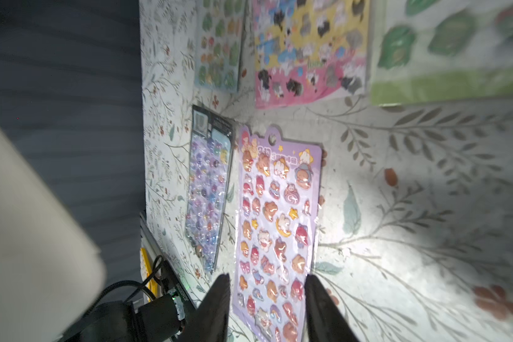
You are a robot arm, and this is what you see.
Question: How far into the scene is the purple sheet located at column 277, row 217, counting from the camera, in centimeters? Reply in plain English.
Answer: Along the camera's viewing axis, the purple sheet located at column 277, row 217 is 18.0 cm out.

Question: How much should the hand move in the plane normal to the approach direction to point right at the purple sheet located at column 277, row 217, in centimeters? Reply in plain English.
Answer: To center the purple sheet located at column 277, row 217 on the tool axis, the gripper moves 0.6 cm right and 2.8 cm down.

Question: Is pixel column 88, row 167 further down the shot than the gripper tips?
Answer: No.

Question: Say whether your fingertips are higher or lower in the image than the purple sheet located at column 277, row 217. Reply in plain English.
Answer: In the image, the fingertips appear lower than the purple sheet located at column 277, row 217.

